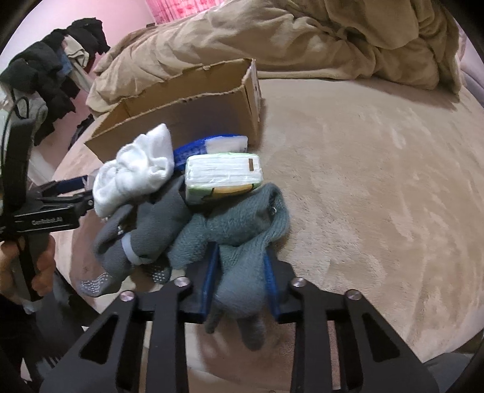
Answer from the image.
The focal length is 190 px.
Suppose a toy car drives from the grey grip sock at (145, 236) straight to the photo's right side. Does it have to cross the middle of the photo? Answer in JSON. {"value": "yes"}
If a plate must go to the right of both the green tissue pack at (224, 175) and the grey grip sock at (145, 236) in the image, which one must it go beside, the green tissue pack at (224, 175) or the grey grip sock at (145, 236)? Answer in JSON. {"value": "the green tissue pack"}
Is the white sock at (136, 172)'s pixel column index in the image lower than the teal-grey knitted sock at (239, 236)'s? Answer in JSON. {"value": "yes"}
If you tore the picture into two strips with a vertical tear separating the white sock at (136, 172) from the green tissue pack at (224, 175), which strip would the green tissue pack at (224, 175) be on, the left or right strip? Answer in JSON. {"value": "right"}
